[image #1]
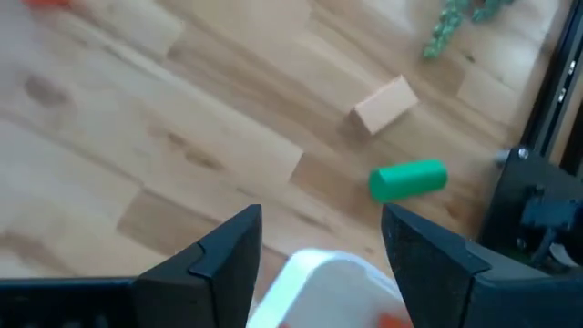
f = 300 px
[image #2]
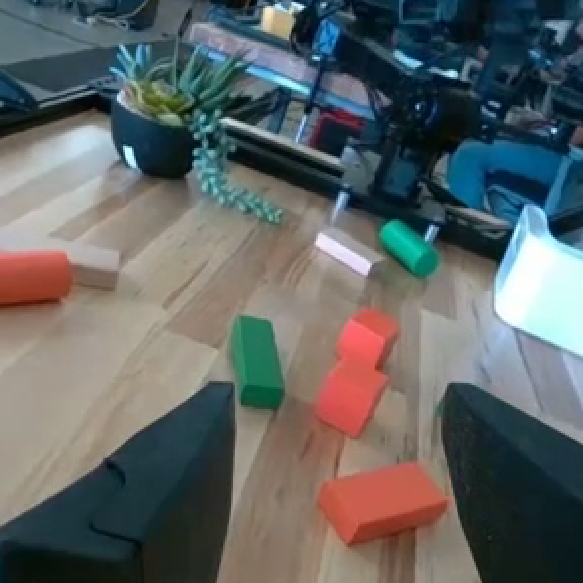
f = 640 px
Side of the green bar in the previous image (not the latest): right.
